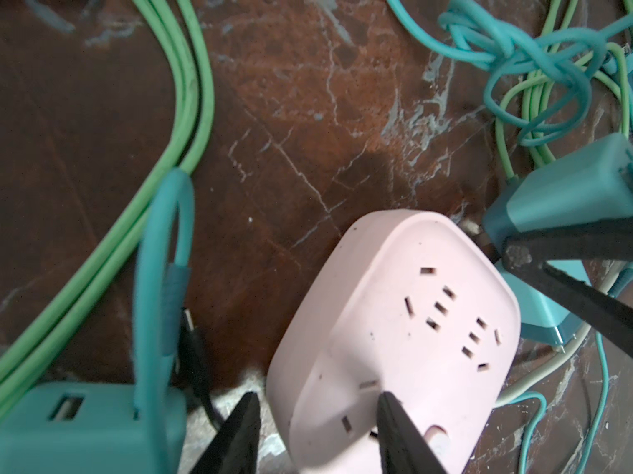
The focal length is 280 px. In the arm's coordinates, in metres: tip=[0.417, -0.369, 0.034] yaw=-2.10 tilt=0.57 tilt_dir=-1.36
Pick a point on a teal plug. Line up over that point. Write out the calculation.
Teal plug: pixel (561, 191)
Where the gripper would land: (315, 411)
Offset right in the picture ≈ 0.086 m
Offset up in the picture ≈ 0.069 m
Picture right, in the arm's axes = (cos(yaw), sin(yaw)) = (cos(-2.10), sin(-2.10)) = (-0.505, -0.863)
Picture up, in the arm's axes = (-sin(yaw), cos(yaw)) = (0.863, -0.505)
Move = offset right × picture right + offset up × picture up = 0.086 × (-0.505, -0.863) + 0.069 × (0.863, -0.505) = (0.016, -0.109) m
New position = tip + move = (0.417, -0.369) + (0.016, -0.109) = (0.433, -0.478) m
Distance to move = √(0.016² + (-0.109)²) = 0.110 m
Lined up before the move (within 0.02 m)? 0.110 ≥ 0.02, so no
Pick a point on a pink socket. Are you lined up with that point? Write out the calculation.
Pink socket: pixel (409, 324)
Where the gripper would land: (315, 411)
Offset right in the picture ≈ 0.033 m
Offset up in the picture ≈ 0.025 m
Picture right, in the arm's axes = (cos(yaw), sin(yaw)) = (cos(-2.10), sin(-2.10)) = (-0.505, -0.863)
Picture up, in the arm's axes = (-sin(yaw), cos(yaw)) = (0.863, -0.505)
Move = offset right × picture right + offset up × picture up = 0.033 × (-0.505, -0.863) + 0.025 × (0.863, -0.505) = (0.005, -0.041) m
New position = tip + move = (0.417, -0.369) + (0.005, -0.041) = (0.422, -0.410) m
Distance to move = √(0.005² + (-0.041)²) = 0.041 m
Lined up (within 0.02 m)? 0.041 ≥ 0.02, so no
